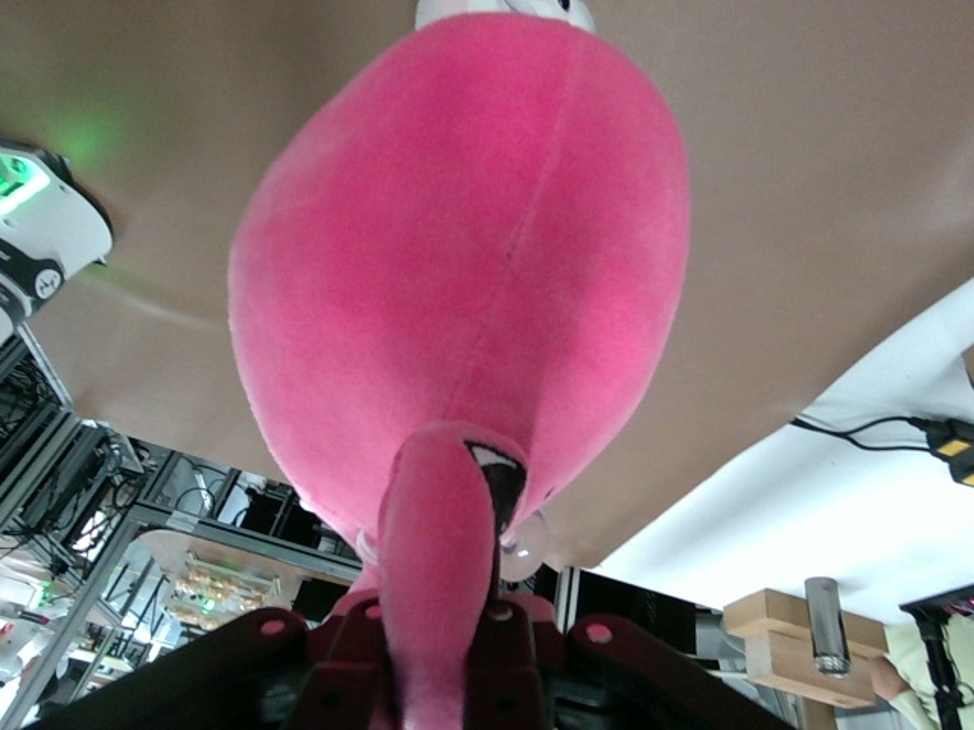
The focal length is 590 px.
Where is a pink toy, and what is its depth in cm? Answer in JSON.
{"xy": [458, 262], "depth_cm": 16.3}
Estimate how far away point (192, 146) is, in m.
0.615
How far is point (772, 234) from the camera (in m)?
0.575
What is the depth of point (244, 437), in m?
1.195
